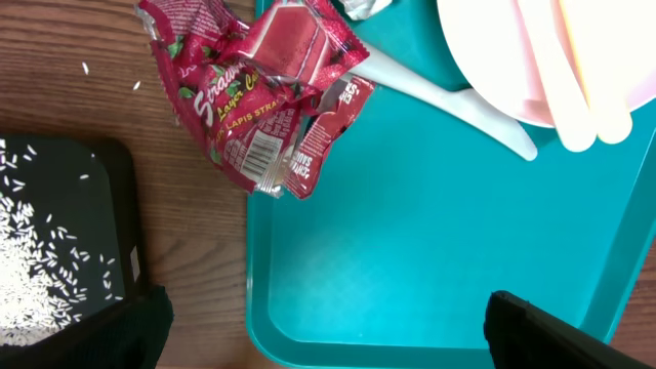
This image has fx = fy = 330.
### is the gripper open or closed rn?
Open

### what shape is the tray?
It's rectangular with rounded corners.

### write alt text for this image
Wrist camera view of a wooden table with a teal tray, snack packaging, plastic utensils and a black scale-like object scattered with white grains.

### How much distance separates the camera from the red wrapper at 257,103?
around 7.0 in

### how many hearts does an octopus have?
Three

